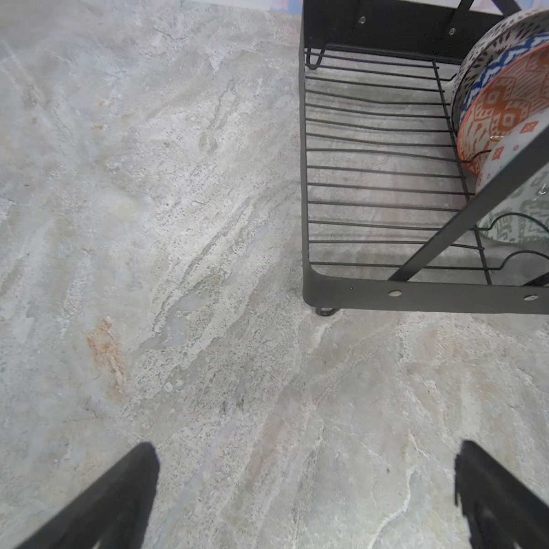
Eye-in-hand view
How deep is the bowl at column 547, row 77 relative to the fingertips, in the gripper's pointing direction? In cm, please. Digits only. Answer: 22
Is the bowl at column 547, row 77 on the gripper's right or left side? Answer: right
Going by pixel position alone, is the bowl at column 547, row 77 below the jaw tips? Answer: no
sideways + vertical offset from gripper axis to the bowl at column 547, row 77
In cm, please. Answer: right 19; up 11
